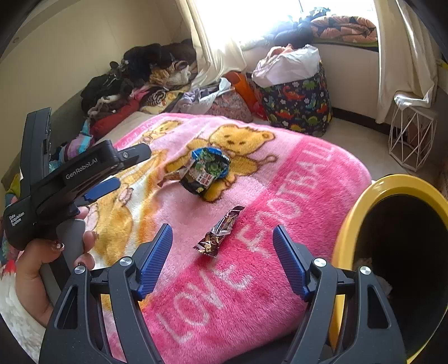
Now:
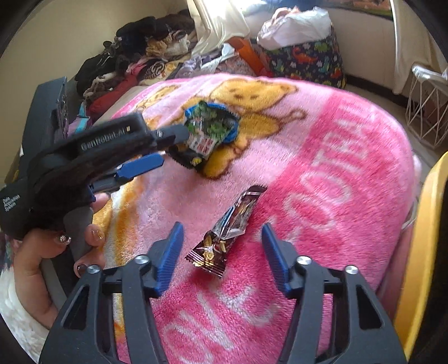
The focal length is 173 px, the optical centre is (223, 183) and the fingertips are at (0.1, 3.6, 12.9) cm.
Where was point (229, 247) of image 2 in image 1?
[220, 241]
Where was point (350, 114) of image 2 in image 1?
[311, 156]
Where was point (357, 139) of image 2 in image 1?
[311, 175]
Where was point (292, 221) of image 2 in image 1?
[259, 227]
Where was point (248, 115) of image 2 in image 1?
[236, 157]
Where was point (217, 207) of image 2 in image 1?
[213, 219]
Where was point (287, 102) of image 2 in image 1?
[265, 149]
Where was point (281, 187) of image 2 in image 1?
[254, 207]
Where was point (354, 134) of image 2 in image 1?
[309, 172]
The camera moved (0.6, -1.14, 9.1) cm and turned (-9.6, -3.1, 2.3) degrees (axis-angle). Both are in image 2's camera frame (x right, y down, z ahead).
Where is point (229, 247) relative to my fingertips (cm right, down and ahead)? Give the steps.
In image 1: (220, 241)
Lens distortion: small
With the camera's turn undone = (220, 241) rotated by (9.6, 3.1, -2.3) degrees = (231, 210)
Disparity in y = 210 − 247 = -37 px
Pixels from centre = 210 − 183 = 27 px
Depth = (focal length × move down − pixels from centre × move ahead) ÷ disparity = (173 × (-1.14) − 27 × 9.1) ÷ (-37) = (-197.22 − 245.7) ÷ (-37) = -442.92 ÷ (-37) = 12.0 cm
Right of the camera ≈ 0.5 cm
Down from the camera ≈ 4.6 cm
From the fingertips = (right, down, depth) − fingertips = (0.5, 4.6, 12.0) − (0.1, 3.6, 12.9) = (0.4, 1.0, -0.9) cm
Between the fingers? yes
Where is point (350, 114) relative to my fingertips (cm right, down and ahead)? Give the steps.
In image 1: (311, 156)
Lens distortion: too large to triangulate
Estimated depth ≈ 15.2 cm
Right of the camera ≈ 15.4 cm
Down from the camera ≈ -8.4 cm
From the fingertips = (right, down, depth) − fingertips = (15.4, -8.4, 15.2) − (0.1, 3.6, 12.9) = (15.3, -12.0, 2.3) cm
Between the fingers? no
